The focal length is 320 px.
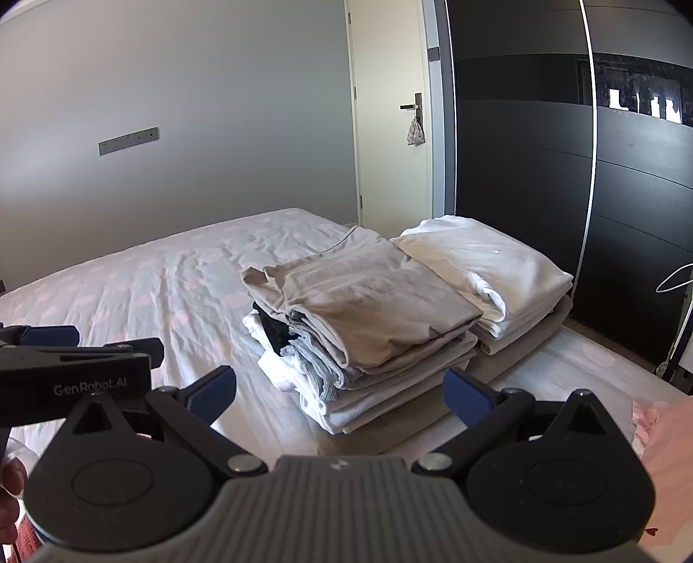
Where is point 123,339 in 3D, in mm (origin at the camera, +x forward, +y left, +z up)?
(604, 492, -106)

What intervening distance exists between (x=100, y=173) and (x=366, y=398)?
2.179 m

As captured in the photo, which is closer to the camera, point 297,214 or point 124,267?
point 124,267

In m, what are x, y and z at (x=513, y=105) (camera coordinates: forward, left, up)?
(1.247, -0.846, 0.921)

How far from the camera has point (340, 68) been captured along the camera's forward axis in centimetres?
204.7

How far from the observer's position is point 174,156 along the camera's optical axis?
5.833 feet

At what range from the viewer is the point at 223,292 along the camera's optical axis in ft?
2.553

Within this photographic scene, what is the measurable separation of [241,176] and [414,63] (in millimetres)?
1355

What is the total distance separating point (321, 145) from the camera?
7.346 feet

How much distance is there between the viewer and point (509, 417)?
71 millimetres

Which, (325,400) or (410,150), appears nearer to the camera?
(325,400)

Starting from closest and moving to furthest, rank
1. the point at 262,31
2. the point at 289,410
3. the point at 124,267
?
the point at 289,410
the point at 124,267
the point at 262,31

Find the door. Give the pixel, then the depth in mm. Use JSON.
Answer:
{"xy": [390, 108], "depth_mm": 1898}

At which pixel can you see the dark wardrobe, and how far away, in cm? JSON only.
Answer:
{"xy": [520, 165], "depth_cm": 135.4}

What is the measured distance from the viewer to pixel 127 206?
68.13 inches

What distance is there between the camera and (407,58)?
1592 mm

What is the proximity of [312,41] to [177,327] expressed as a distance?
2.285 meters

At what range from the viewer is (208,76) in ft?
5.466

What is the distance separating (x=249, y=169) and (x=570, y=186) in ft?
6.372
